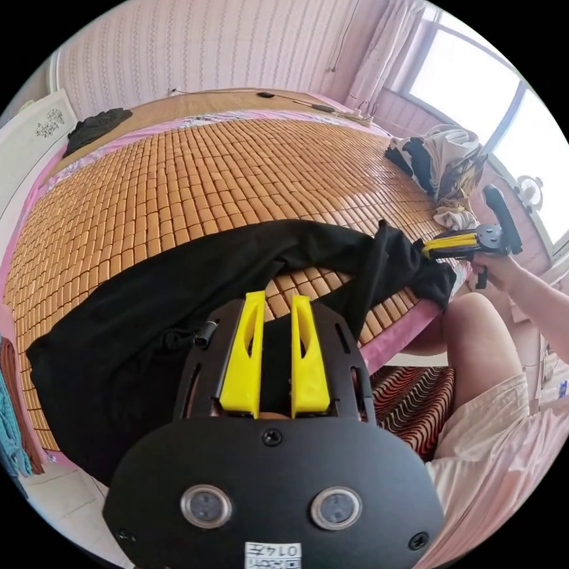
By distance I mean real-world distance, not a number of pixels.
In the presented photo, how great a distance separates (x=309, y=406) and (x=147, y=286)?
0.25 metres

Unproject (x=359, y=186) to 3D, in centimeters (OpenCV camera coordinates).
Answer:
(20.5, -26.8, 44.0)

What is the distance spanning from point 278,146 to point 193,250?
17.62 inches

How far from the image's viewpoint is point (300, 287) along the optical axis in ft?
0.86

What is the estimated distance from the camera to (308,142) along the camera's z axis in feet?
1.71

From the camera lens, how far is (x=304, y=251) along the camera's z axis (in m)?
0.28

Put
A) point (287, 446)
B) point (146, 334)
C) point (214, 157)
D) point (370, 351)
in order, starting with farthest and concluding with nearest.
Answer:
point (214, 157), point (370, 351), point (146, 334), point (287, 446)

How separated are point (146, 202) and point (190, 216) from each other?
0.402 ft

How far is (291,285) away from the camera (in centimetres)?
26.0

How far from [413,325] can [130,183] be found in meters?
0.69

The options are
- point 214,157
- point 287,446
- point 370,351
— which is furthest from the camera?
point 214,157

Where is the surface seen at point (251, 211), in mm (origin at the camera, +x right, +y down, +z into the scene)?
(-58, -129, 309)

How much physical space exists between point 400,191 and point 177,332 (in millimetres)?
709

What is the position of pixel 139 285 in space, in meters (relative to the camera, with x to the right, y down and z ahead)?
(-0.197, -0.002, 0.204)

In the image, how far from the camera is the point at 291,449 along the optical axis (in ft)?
0.13

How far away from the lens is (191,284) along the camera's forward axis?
219 mm

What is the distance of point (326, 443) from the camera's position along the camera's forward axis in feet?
0.14

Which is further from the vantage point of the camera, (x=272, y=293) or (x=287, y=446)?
(x=272, y=293)

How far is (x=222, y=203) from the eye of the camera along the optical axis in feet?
1.02

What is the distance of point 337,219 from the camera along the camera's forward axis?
0.35 meters

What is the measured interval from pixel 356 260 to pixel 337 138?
0.66 metres

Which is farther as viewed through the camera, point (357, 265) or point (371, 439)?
point (357, 265)
